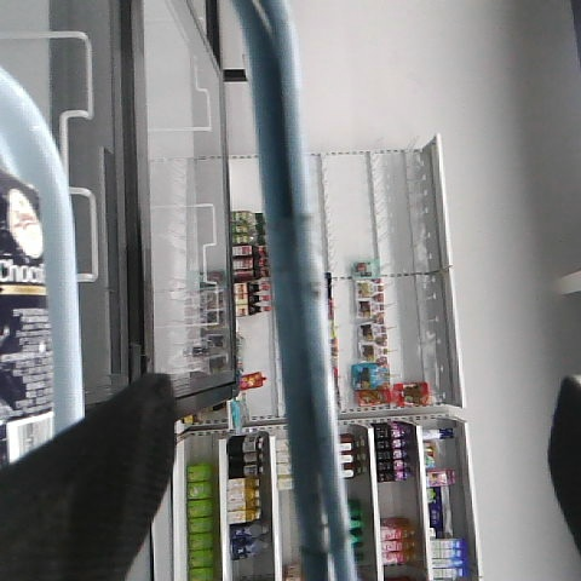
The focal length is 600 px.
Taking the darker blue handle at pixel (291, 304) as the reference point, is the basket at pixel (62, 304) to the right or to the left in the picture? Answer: Left
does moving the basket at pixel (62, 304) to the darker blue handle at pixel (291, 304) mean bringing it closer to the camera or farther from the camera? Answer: Closer
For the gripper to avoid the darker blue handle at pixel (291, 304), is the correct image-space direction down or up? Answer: Down
